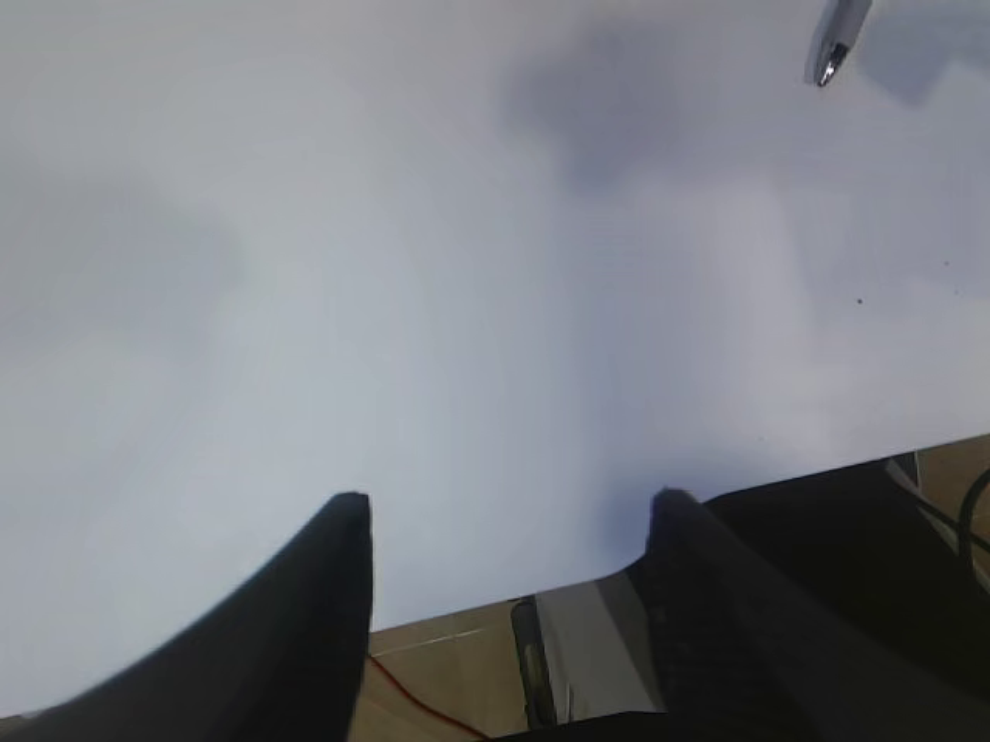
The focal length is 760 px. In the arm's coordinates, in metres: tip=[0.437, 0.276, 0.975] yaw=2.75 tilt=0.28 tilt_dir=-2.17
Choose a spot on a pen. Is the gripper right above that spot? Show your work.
Pen: pixel (843, 27)
Where the gripper would land: (473, 374)
Offset right in the picture ≈ 0.146 m
Offset up in the picture ≈ 0.141 m
Picture right, in the arm's axes = (cos(yaw), sin(yaw)) = (cos(2.75), sin(2.75)) = (-0.924, 0.382)
Picture up, in the arm's axes = (-sin(yaw), cos(yaw)) = (-0.382, -0.924)
Move = offset right × picture right + offset up × picture up = 0.146 × (-0.924, 0.382) + 0.141 × (-0.382, -0.924) = (-0.189, -0.075) m
New position = tip + move = (0.437, 0.276) + (-0.189, -0.075) = (0.248, 0.201) m
Length of the move = √((-0.189)² + (-0.075)²) = 0.203 m
Lined up (within 0.02 m)? 0.203 ≥ 0.02, so no
